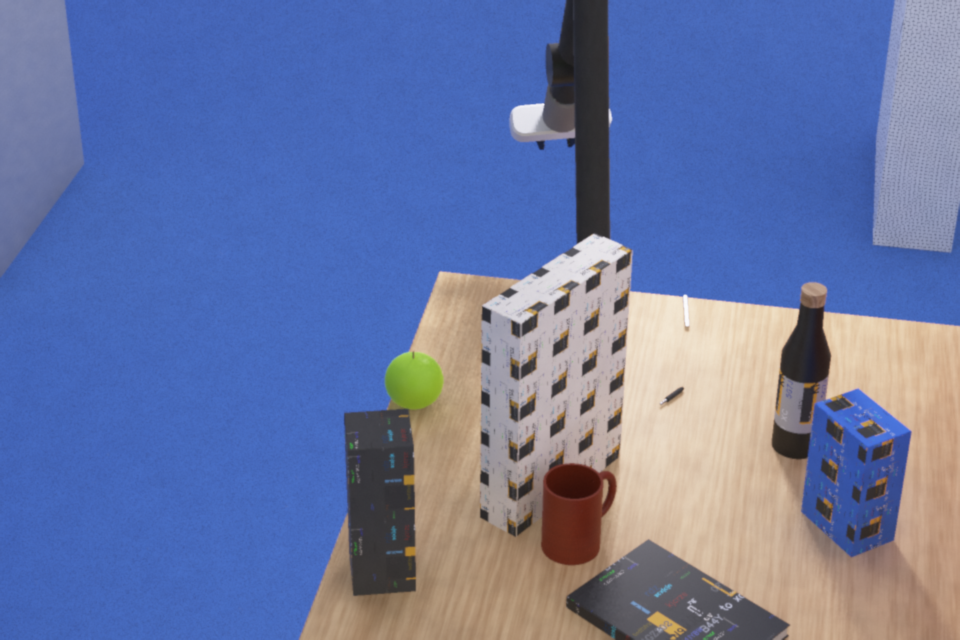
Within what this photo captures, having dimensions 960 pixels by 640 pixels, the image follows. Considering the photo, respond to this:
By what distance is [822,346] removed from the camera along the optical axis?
233.5cm

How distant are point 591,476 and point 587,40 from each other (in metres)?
0.570

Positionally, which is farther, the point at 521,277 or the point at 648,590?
the point at 521,277

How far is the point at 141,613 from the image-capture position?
351.5cm

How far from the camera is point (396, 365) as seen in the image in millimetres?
2465

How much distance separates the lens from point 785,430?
94.35 inches

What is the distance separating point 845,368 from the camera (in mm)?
2577

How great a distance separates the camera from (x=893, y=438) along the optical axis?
86.00 inches

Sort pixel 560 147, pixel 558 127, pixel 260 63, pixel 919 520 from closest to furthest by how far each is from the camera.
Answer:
1. pixel 919 520
2. pixel 558 127
3. pixel 560 147
4. pixel 260 63

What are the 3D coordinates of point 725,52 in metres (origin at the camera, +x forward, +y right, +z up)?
(5.457, 0.687, 0.749)

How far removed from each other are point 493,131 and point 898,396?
2648 millimetres

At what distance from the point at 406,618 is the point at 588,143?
2.239ft

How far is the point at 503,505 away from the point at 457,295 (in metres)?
0.514

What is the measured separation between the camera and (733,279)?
4467 mm

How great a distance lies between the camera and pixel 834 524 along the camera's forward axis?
227.0 cm

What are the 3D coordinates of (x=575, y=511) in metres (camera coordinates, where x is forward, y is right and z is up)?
(2.199, 0.108, -0.216)

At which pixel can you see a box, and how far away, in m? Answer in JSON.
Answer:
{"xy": [552, 377], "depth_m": 2.213}
